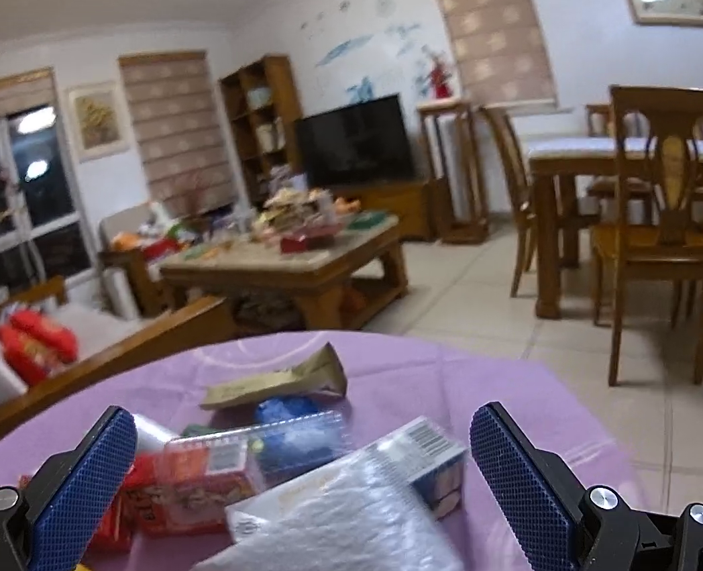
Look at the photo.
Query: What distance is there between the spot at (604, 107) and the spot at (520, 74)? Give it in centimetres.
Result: Just about 74 centimetres.
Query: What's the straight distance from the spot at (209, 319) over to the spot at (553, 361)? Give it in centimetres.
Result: Just about 126 centimetres.
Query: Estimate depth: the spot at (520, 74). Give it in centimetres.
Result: I'd estimate 279 centimetres.
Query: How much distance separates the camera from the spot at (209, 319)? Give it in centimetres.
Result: Depth: 107 centimetres.
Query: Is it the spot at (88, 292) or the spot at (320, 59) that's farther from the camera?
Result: Looks like the spot at (320, 59).
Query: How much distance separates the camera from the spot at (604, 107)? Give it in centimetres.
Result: 238 centimetres, roughly.
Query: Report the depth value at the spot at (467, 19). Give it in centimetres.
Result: 281 centimetres.
